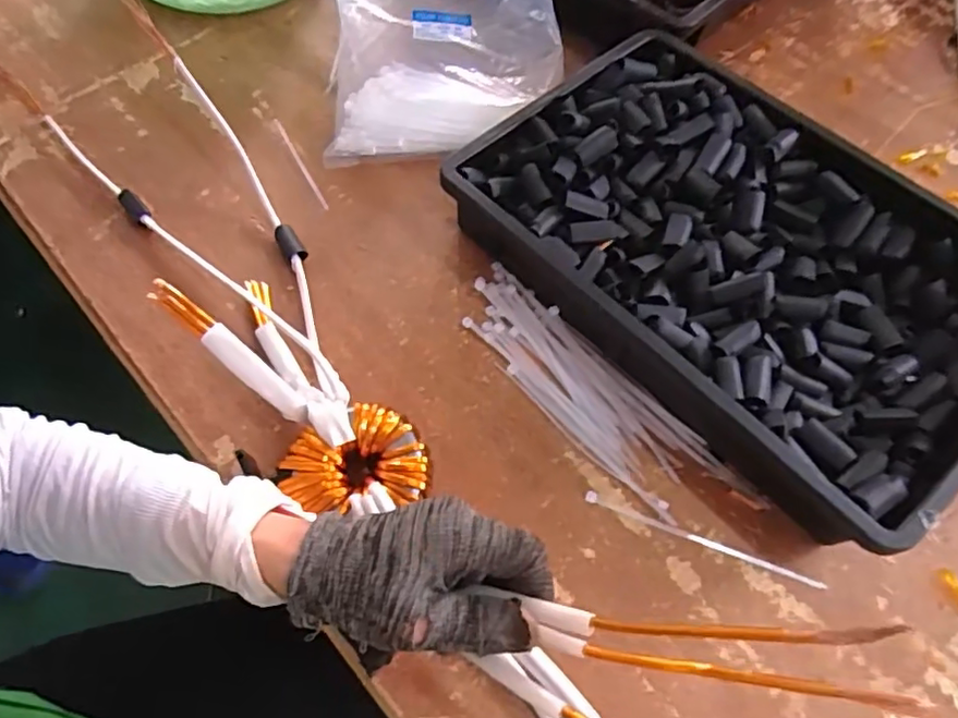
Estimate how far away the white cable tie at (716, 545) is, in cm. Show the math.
Edges: (584, 495), (823, 589)
True size ≈ 16.1 cm
Size in pixels = √((823 − 584)² + (589 − 495)²) = 257 px
Focal length ≈ 650 px
Depth = focal length × true size ÷ size in pixels = 650 × 16.1 ÷ 257 = 40.7 cm
